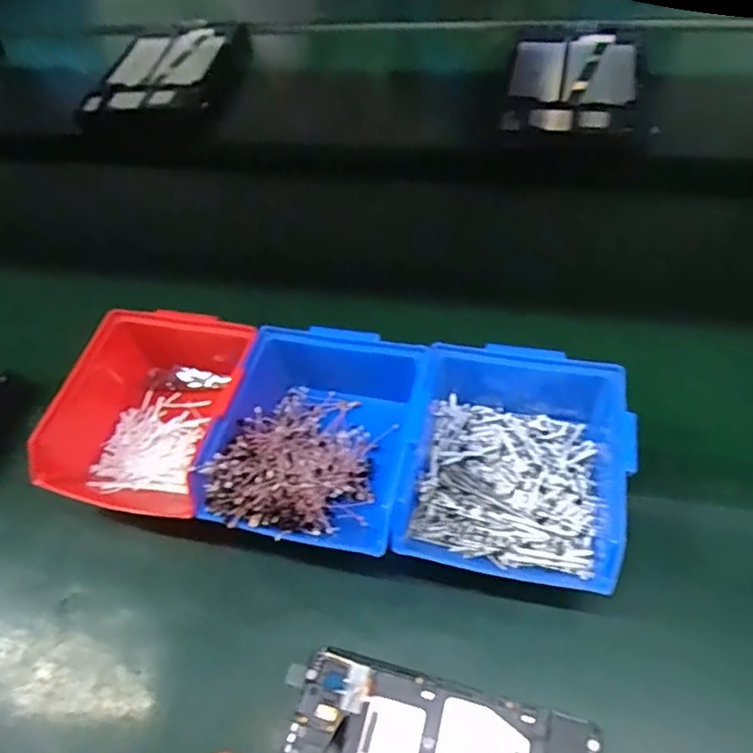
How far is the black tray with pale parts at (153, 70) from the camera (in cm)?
81.1
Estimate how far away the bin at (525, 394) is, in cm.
37.9
